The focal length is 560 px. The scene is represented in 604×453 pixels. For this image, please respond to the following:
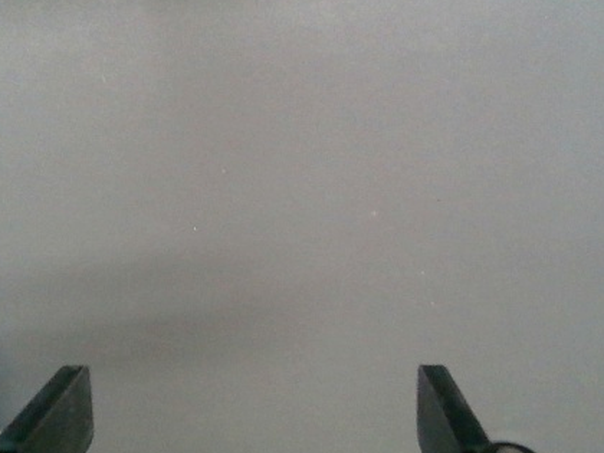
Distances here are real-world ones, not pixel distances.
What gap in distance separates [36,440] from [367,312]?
523 millimetres

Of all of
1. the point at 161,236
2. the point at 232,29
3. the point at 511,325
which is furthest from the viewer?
the point at 511,325

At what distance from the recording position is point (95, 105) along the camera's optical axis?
546mm

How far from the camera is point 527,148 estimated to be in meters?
0.588

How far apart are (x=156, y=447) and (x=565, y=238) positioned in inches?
20.39

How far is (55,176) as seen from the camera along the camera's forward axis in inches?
22.12

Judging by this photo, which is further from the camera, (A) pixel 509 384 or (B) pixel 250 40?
(A) pixel 509 384

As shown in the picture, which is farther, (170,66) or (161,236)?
(161,236)

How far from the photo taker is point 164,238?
23.11 inches

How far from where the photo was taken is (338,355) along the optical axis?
2.087 ft

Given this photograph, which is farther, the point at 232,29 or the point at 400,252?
the point at 400,252

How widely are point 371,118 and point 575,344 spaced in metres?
0.352

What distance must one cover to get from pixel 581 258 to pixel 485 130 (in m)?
0.184

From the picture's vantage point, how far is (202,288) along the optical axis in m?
0.605

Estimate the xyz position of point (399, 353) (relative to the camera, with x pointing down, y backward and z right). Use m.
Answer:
(0.141, -0.640, 0.108)

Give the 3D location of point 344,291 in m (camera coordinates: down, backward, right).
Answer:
(0.070, -0.616, 0.046)

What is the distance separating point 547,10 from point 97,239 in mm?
518

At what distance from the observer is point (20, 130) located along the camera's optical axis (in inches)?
21.54

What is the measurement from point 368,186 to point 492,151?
0.134 m

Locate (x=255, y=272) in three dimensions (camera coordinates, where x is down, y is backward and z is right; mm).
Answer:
(49, -604, -51)

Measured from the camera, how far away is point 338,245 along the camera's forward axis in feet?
1.975

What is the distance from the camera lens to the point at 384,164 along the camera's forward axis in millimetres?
582

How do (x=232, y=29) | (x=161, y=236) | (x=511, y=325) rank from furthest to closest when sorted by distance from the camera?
(x=511, y=325), (x=161, y=236), (x=232, y=29)
